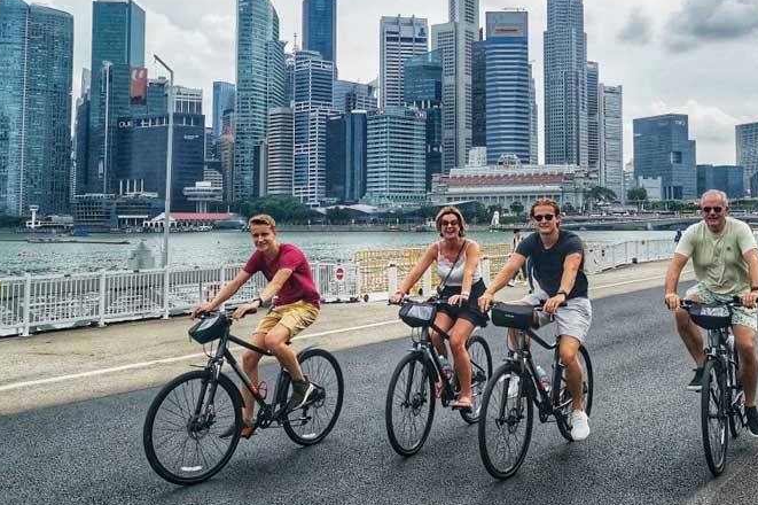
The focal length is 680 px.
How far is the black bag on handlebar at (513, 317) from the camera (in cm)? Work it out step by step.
Edge pixels: (489, 313), (536, 318)
Physical span ≈ 36.4 cm
Span in the image = √((536 − 489)² + (318 − 313)²) = 47 px
Distance = focal length × physical span ÷ span in the image = 680 × 36.4 ÷ 47 = 526.6 cm
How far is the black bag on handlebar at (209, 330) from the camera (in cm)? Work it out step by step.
Edge pixels: (189, 337), (228, 317)
Physical span ≈ 33.0 cm
Span in the image = √((228 − 189)² + (337 − 317)²) = 44 px
Distance = focal length × physical span ÷ span in the image = 680 × 33.0 ÷ 44 = 510.0 cm
